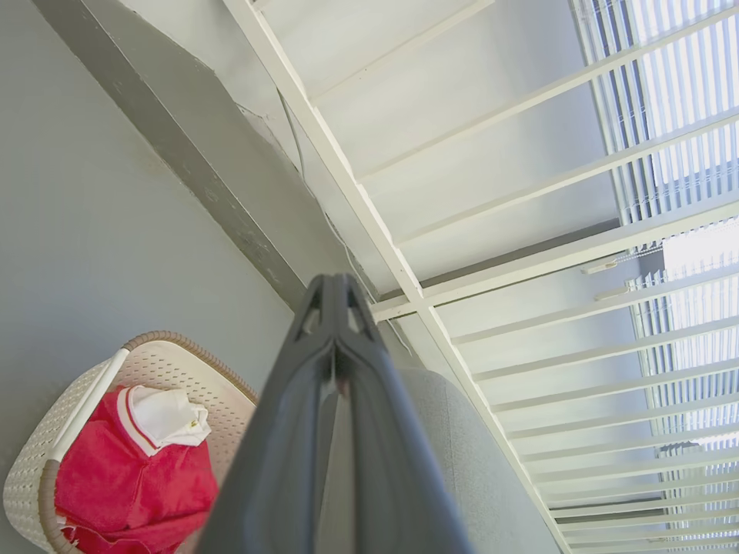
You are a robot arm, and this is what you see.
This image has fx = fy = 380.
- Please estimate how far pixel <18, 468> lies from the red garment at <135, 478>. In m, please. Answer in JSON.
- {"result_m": 0.109}
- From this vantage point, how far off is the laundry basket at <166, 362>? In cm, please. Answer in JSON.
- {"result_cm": 42.7}
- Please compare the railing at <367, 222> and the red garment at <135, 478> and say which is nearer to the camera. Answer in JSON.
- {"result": "red garment"}
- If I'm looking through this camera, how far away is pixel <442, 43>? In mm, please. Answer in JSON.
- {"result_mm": 848}
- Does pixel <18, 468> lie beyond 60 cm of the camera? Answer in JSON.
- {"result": false}
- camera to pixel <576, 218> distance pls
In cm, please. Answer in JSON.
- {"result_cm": 108.8}
